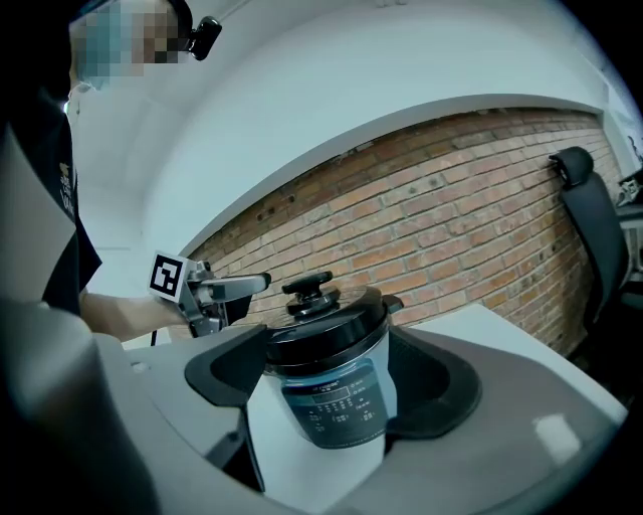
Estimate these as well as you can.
* **the cooker near (327,378) z-depth:** 14.0 cm
* **depth of point (402,220):** 48.6 cm
* **point (394,162) camera depth:** 48.5 cm
